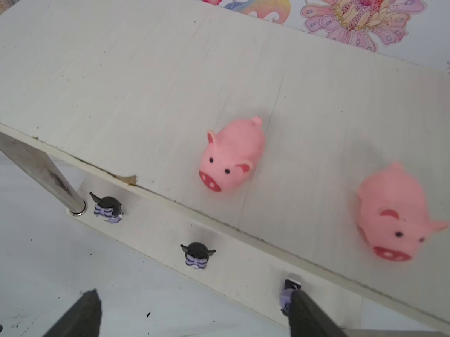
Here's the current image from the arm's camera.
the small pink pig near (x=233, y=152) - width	0.032 m
